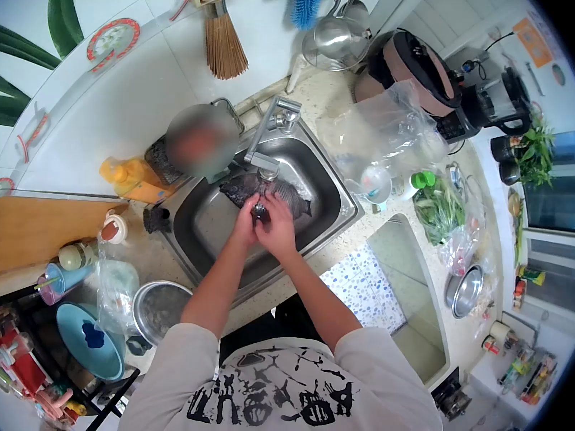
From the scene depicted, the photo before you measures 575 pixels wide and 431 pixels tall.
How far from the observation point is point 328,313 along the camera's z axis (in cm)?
41.3

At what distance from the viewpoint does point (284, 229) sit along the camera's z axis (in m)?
0.50

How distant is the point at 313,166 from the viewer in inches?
32.26

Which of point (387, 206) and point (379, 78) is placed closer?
point (379, 78)

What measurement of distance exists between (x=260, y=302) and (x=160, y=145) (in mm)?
517

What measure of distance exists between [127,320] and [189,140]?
1.984 ft

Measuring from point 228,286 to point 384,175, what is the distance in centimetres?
52.5

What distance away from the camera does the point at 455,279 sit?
0.72 metres

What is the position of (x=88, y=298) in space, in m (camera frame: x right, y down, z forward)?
(-0.735, 0.328, 0.535)

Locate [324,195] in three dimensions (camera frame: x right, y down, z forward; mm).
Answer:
(148, -79, 875)

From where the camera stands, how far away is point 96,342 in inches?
19.52

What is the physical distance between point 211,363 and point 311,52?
667 mm

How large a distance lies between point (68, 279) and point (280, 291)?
686 mm

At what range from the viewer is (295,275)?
1.589ft

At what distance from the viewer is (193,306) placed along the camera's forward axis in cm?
38.1

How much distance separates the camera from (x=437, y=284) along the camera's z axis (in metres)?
0.75

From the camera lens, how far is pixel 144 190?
44.4cm

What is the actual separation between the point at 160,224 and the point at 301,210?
40.5 cm

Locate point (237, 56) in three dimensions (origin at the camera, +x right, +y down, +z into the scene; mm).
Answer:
(-69, -242, 267)

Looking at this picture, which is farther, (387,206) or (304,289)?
(387,206)
